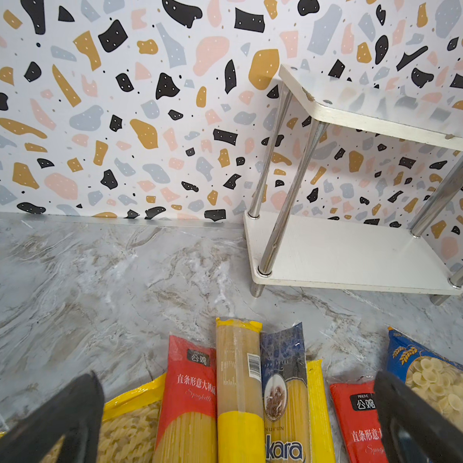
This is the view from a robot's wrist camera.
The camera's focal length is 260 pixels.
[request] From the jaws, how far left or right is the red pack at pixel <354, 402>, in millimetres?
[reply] Right: 168 mm
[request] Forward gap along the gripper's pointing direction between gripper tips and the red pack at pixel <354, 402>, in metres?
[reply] Roughly 0.187 m
